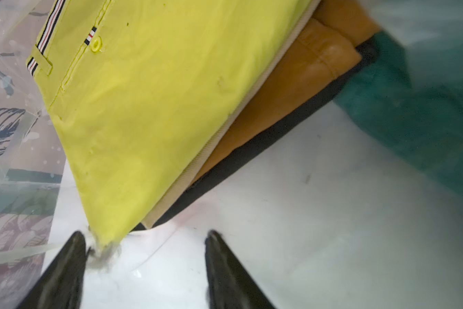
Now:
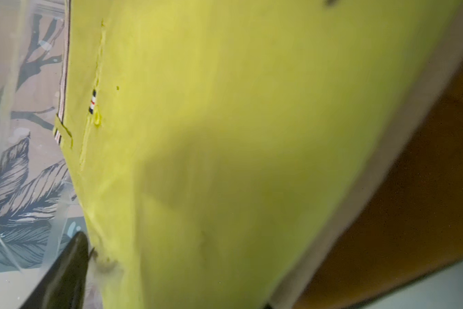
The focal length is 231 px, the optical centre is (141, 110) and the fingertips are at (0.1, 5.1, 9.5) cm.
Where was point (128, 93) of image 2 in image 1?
[140, 28]
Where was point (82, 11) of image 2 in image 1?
out of view
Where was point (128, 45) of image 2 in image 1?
out of view
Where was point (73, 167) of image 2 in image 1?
[49, 91]
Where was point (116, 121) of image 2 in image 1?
[121, 47]
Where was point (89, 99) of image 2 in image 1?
[87, 33]
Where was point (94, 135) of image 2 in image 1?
[89, 59]
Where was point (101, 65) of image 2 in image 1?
[108, 7]
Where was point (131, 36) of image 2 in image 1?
out of view
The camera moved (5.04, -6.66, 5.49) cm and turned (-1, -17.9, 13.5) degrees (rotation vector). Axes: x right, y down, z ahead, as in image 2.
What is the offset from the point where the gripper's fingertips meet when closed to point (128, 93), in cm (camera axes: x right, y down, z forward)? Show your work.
Same point in image 1: (140, 28)
Lens distortion: small, but non-square pixels can throw off triangulation
Depth ~ 13.7 cm
Right of the camera = (x - centre x) * depth / focal length = (128 - 141) * 13.7 / 231 = -0.8 cm
Down from the camera = (y - centre y) * depth / focal length = (93 - 110) * 13.7 / 231 = -1.0 cm
From the fingertips = (right, down, depth) - fingertips = (-0.8, -1.0, 13.7) - (0.1, 5.1, 9.5) = (-0.9, -6.1, 4.2) cm
Would the fingertips close on that exact spot? no
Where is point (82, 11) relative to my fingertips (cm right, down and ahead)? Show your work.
Same point in image 1: out of view, so can't triangulate
Depth ~ 20.7 cm
Right of the camera ~ -5.3 cm
Down from the camera ~ -8.2 cm
From the fingertips = (right, down, depth) - fingertips = (-5.3, -8.2, 20.7) - (0.1, 5.1, 9.5) = (-5.4, -13.3, 11.2) cm
Would the fingertips close on that exact spot? no
